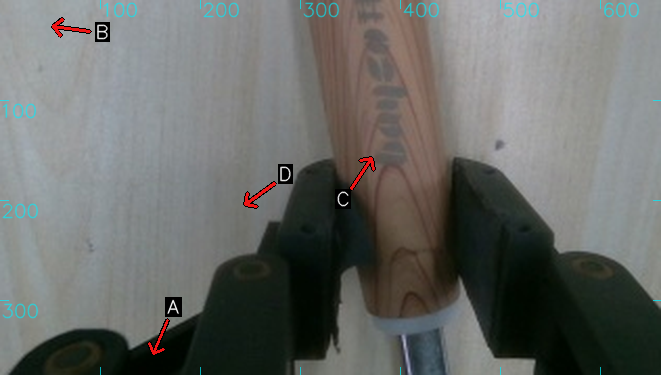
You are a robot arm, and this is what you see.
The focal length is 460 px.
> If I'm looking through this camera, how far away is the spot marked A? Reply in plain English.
It's about 65 mm away.
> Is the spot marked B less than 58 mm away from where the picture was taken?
No.
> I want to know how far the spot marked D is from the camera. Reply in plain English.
About 117 mm from the camera.
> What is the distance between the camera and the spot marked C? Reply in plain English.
The camera is 85 mm from the spot marked C.
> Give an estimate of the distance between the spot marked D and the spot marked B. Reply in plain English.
Looks like 63 mm.
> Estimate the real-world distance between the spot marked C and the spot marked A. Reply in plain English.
Close to 47 mm.
